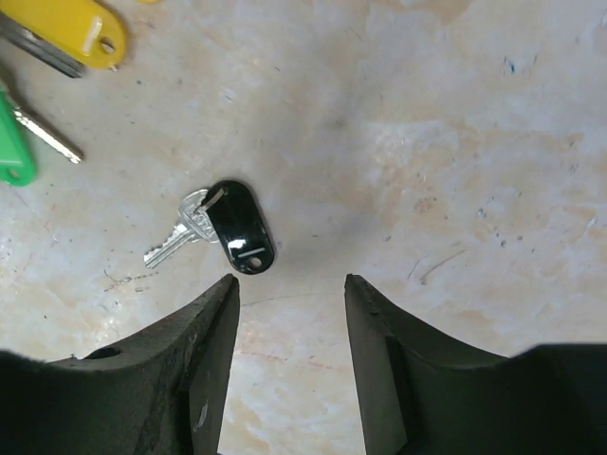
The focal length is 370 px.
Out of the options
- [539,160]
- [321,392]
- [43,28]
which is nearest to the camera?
[43,28]

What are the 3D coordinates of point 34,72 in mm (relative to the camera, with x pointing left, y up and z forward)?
(107, 63, 146)

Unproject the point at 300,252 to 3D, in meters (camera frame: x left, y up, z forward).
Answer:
(0.002, -0.011, 0.179)

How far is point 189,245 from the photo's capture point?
0.178 meters

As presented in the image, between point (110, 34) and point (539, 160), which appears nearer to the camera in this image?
point (110, 34)

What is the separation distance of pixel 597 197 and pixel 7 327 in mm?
305

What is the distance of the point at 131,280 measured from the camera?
0.188 meters

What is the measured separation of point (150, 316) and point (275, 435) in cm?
11.5

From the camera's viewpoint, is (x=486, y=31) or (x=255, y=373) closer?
(x=486, y=31)

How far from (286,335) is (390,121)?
0.396 feet

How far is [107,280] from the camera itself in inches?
7.39

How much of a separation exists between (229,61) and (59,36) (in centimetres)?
6.2

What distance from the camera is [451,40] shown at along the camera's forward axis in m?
0.138

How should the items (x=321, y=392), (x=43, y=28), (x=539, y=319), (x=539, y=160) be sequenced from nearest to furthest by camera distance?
(x=43, y=28), (x=539, y=160), (x=539, y=319), (x=321, y=392)

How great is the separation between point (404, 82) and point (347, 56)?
0.081 ft

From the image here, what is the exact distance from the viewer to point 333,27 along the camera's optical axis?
0.137 m

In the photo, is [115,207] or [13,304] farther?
[13,304]

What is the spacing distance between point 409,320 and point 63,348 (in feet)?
0.666

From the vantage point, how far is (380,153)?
0.157 metres

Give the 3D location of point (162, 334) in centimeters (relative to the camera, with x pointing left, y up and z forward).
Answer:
(3.2, -2.4, 8.4)

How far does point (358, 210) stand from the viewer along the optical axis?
0.169m

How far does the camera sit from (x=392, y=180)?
163 mm

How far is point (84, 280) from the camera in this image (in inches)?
7.41
